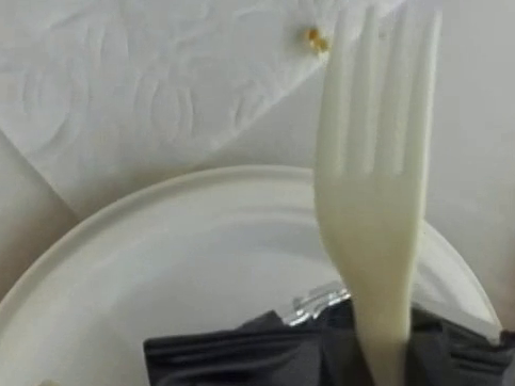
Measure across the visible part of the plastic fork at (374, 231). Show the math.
True size ≈ 2.3 cm
Opposite edges: (319, 227), (422, 236)
Apparent size = √((422 − 319)² + (236 − 227)²) = 103 px
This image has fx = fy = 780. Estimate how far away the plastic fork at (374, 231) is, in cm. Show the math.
Distance = focal length × true size / apparent size = 780 × 2.3 / 103 = 17.4 cm
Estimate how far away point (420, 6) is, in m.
0.30
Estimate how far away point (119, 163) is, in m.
0.28
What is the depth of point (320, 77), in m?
0.29
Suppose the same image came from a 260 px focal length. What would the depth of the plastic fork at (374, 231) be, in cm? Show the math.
Distance = focal length × true size / apparent size = 260 × 2.3 / 103 = 5.8 cm
